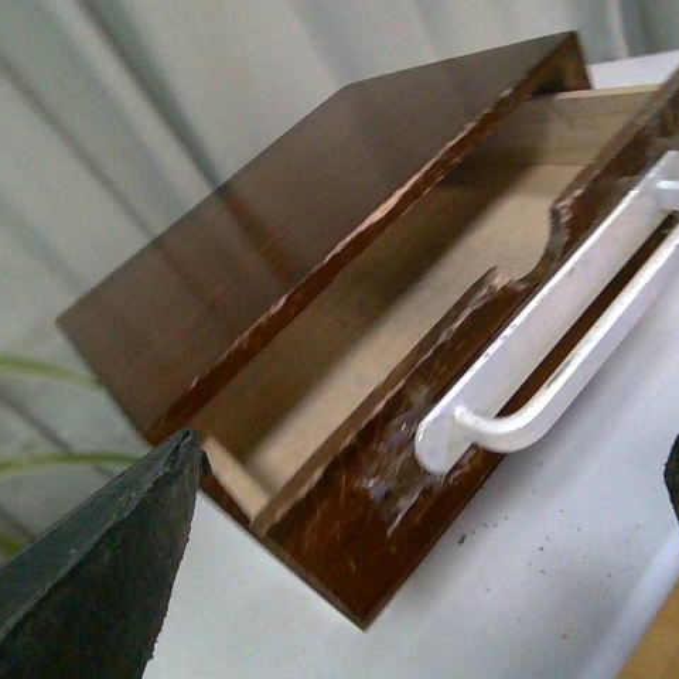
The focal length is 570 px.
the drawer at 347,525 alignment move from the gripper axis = left by 1.9 centimetres, down by 9.4 centimetres
